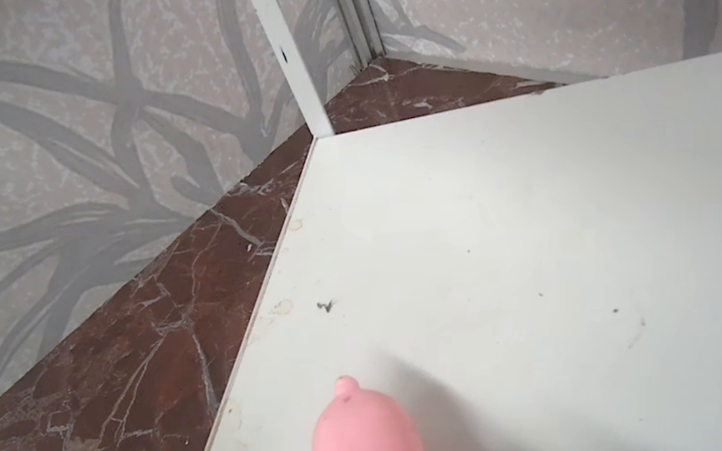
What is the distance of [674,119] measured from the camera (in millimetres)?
211

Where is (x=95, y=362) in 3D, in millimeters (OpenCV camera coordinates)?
(-235, 113, 497)

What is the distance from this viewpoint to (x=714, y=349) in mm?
149

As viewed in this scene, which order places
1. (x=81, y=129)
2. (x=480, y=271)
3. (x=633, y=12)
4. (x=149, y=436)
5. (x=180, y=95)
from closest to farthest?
(x=480, y=271), (x=149, y=436), (x=633, y=12), (x=81, y=129), (x=180, y=95)

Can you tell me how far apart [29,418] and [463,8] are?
21.99 inches

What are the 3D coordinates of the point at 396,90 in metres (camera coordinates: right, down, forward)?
(0.038, -0.140, 0.632)

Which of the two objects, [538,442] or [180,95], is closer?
[538,442]

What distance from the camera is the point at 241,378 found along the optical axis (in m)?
0.200

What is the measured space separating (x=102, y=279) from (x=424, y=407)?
53.7 centimetres

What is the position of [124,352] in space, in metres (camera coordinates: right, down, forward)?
(-0.208, 0.104, 0.491)

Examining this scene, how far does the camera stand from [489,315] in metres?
0.181

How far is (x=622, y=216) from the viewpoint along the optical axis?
189 mm

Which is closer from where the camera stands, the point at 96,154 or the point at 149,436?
the point at 149,436

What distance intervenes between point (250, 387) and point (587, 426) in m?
0.109

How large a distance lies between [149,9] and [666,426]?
1.891 ft

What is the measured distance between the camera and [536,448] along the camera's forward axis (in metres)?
0.148

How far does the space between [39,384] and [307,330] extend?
1.359 ft

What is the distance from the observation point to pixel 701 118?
0.207 metres

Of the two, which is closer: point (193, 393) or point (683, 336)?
point (683, 336)

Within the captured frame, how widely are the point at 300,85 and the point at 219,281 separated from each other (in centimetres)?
28.0

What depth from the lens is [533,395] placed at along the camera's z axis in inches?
6.20

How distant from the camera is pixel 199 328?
0.478 m

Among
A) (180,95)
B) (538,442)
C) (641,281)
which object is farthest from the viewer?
(180,95)
